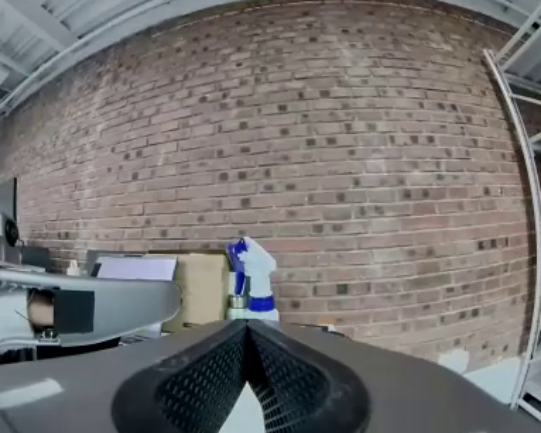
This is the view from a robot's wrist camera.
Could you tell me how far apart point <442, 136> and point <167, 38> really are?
154.7 centimetres.
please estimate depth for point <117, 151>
91.5 centimetres.
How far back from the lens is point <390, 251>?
76.3 centimetres.
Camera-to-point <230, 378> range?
8.7 centimetres.
